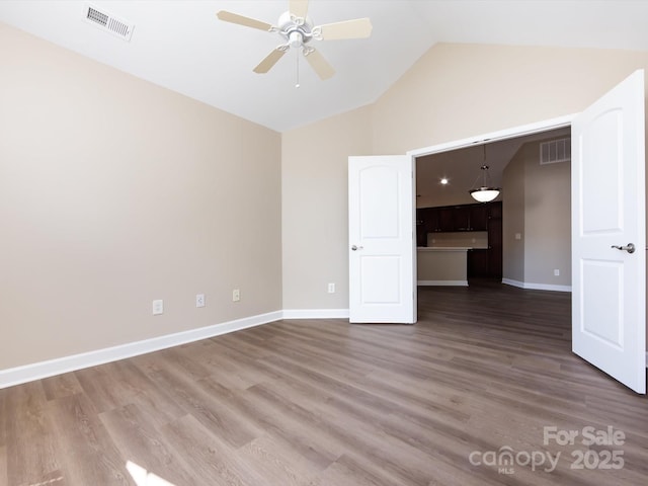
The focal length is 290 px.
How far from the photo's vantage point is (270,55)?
2043mm

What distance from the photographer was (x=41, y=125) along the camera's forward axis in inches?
84.7

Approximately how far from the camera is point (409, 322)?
3432 mm

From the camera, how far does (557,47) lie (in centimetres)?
251

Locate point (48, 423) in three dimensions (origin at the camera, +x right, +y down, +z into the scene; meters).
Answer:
(-1.48, 0.97, 1.58)

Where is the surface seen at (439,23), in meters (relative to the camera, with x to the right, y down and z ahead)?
(1.14, -2.16, 2.89)

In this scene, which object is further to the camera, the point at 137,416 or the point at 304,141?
the point at 304,141

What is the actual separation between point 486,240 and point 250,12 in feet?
26.9

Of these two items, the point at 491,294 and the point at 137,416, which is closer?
the point at 137,416

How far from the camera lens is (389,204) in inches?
136

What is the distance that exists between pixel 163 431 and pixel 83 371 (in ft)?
4.16

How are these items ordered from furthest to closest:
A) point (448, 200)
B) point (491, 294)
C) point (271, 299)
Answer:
point (448, 200) > point (491, 294) > point (271, 299)

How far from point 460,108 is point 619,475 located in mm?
3052

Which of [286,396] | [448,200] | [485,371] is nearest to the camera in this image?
[286,396]

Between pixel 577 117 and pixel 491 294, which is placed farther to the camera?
pixel 491 294

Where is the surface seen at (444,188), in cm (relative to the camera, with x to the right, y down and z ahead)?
(345, -154, 838)

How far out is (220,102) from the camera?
3.13 meters

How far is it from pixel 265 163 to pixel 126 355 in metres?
2.47

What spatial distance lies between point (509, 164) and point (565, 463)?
6.90 meters

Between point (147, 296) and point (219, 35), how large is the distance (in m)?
2.32

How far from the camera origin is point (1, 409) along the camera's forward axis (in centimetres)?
172

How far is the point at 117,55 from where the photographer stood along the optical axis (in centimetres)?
239

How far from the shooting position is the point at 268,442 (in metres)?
1.40
